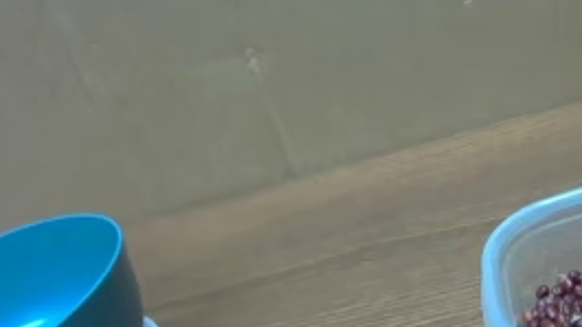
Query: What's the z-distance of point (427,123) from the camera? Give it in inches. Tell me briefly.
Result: Estimated at 24.5in.
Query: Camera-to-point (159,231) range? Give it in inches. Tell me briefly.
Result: Around 26.3in.
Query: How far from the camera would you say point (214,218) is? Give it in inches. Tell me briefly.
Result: Somewhere near 25.6in.
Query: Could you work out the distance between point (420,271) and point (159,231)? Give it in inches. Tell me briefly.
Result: Best guess: 11.5in.
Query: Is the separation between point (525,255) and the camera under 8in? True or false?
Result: false
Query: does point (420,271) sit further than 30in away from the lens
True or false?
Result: false
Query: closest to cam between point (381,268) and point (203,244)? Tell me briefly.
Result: Point (381,268), by the look of it.
